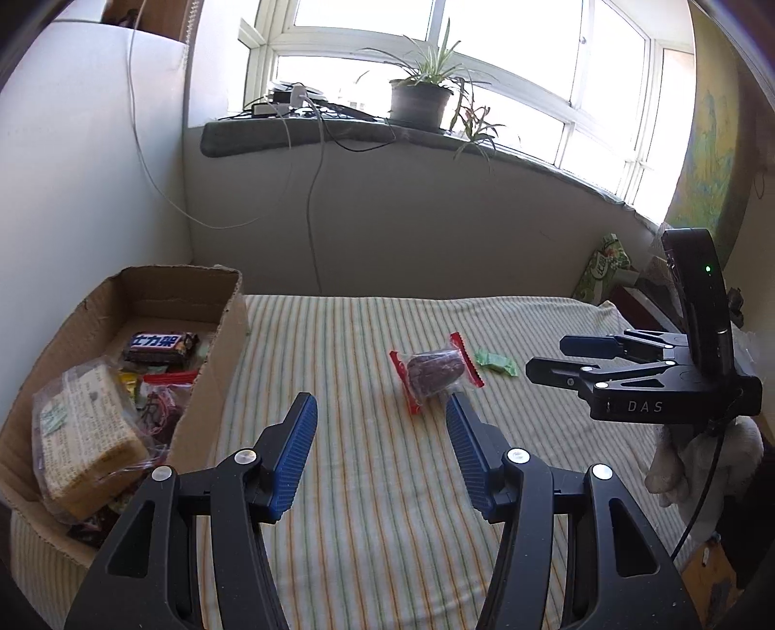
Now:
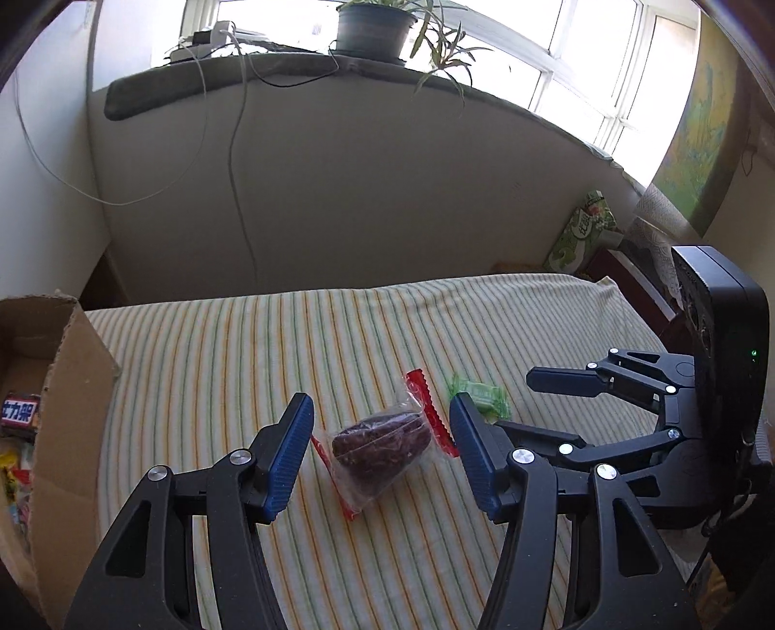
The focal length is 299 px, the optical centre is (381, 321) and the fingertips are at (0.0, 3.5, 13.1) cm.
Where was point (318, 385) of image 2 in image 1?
[395, 347]
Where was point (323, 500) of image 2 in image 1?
[397, 403]
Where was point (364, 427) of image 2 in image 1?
[425, 354]
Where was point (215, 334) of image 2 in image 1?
[325, 315]
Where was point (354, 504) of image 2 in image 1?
[418, 399]
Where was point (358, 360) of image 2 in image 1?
[419, 337]
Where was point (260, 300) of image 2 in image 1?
[353, 299]
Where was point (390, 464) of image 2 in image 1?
[441, 375]
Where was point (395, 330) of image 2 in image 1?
[442, 323]
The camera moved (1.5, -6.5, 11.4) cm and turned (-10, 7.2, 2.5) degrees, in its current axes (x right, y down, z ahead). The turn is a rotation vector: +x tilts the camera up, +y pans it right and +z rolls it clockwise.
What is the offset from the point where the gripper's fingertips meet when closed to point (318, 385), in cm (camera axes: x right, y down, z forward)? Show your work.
Same point in image 1: (395, 347)
Lens distortion: small
With the camera's turn undone = (395, 347) rotated by (10, -7.2, -2.5) degrees = (357, 295)
Disparity in y = 295 - 385 = -90 px
Pixels from centre = 295 - 321 = -26 px
Depth = (focal length * move down - pixels from centre * move ahead) / disparity = (299 * (-6.5) - (-26) * 11.4) / (-90) = (-1943.5 - (-296.4)) / (-90) = -1647.1 / (-90) = 18.3 cm
Right of the camera ~ -4.0 cm
Down from the camera ~ 4.0 cm
From the fingertips = (right, down, depth) - fingertips = (-4.0, 4.0, 18.3) - (0.0, 3.5, 13.1) = (-4.0, 0.5, 5.2) cm
Would closing now pinch that exact spot? no
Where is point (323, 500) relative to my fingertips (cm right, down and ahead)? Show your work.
Same point in image 1: (397, 403)
Lens distortion: too large to triangulate
Estimated depth ~ 13.3 cm
Right of the camera ~ -3.0 cm
Down from the camera ~ 9.3 cm
From the fingertips = (right, down, depth) - fingertips = (-3.0, 9.3, 13.3) - (0.0, 3.5, 13.1) = (-3.0, 5.8, 0.2) cm
Would closing now pinch that exact spot? no
